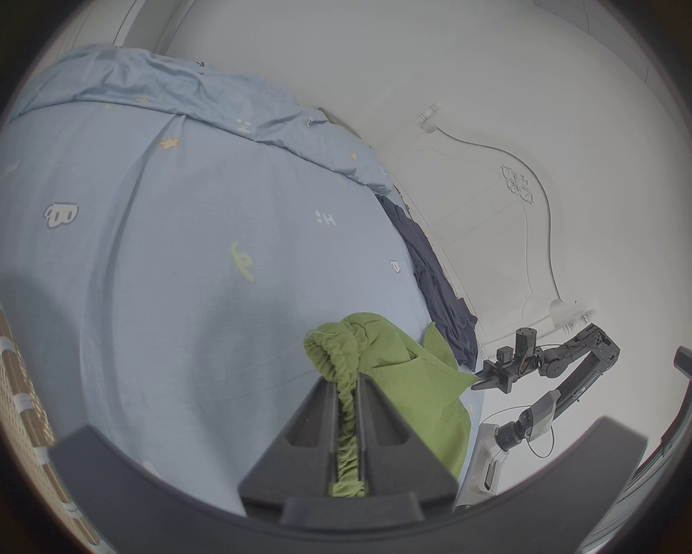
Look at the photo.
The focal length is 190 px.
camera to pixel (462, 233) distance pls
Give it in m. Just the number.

0.835

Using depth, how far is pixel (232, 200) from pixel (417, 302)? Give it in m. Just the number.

0.454

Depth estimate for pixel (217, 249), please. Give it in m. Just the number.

0.180

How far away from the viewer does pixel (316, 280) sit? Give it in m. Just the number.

0.263

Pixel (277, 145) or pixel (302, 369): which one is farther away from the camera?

pixel (277, 145)

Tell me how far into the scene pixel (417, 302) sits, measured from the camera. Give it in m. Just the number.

0.468

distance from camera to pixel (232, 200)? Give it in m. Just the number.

0.223

